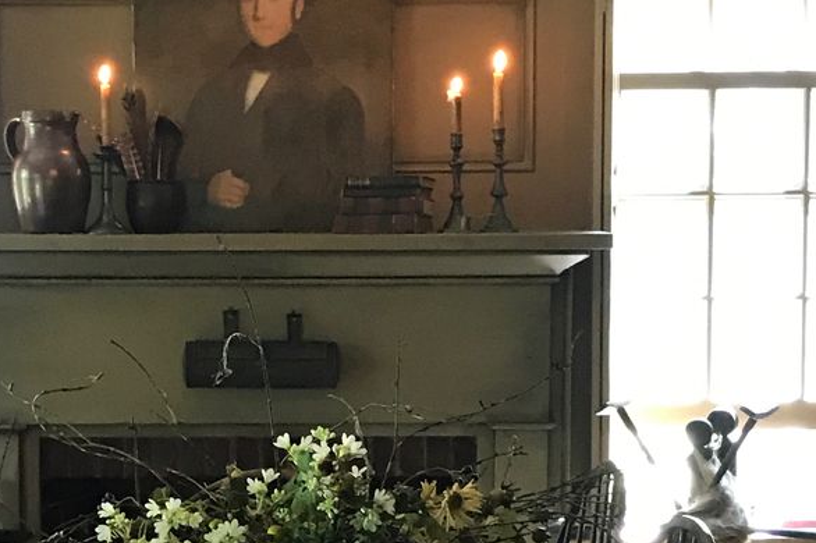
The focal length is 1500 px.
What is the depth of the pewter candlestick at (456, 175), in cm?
397.3
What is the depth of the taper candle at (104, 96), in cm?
402.7
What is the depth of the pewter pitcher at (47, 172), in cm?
389.8
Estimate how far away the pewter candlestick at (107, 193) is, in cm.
398.4
